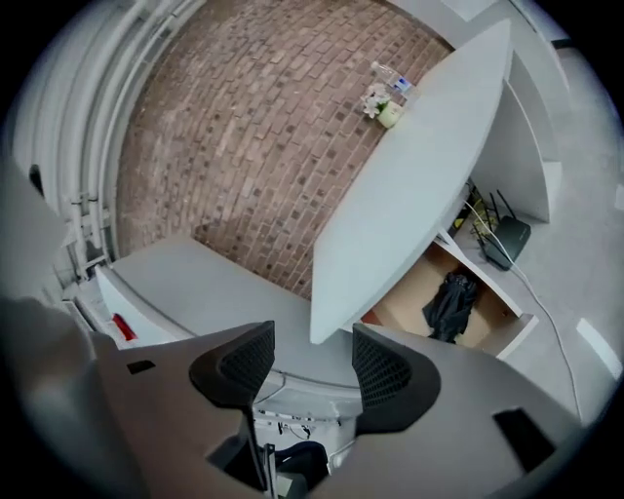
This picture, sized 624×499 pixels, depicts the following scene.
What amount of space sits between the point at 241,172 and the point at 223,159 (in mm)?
122

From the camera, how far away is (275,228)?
75.5 cm

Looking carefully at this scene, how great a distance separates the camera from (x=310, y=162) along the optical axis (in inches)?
24.66

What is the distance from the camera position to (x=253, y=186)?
0.669 metres

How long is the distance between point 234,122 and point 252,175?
0.296m

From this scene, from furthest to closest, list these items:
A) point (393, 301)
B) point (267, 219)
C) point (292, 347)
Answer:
point (267, 219), point (292, 347), point (393, 301)

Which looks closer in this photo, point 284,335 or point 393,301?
point 393,301

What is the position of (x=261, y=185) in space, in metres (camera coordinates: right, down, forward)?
(-0.252, -0.308, 0.668)

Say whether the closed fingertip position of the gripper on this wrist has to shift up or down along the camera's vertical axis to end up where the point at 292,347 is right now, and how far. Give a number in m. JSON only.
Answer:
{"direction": "down", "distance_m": 0.349}

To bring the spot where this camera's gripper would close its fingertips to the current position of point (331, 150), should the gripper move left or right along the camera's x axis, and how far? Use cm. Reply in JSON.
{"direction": "right", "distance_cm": 8.9}

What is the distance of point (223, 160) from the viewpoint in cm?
61.0

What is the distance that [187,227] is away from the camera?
746 mm

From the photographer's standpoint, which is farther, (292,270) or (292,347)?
(292,270)

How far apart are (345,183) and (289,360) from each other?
2.597 ft

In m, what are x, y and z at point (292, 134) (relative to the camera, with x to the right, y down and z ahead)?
(-0.098, -0.527, 0.574)

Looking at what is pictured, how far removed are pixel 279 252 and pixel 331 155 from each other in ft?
1.856

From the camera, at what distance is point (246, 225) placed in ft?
2.454

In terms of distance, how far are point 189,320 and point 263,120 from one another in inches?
34.69

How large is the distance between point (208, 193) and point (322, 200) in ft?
2.023

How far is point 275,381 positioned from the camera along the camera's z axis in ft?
1.207

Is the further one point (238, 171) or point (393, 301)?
point (238, 171)

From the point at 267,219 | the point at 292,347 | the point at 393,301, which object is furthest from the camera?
the point at 267,219

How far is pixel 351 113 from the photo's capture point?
0.530m

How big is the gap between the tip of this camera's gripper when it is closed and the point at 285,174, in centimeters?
68.7

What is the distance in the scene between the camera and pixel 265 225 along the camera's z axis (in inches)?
29.48

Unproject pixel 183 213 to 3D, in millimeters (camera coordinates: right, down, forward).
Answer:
(-783, -210, 711)

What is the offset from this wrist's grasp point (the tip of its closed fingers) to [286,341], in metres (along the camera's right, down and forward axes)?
(-0.104, 0.329, 0.434)
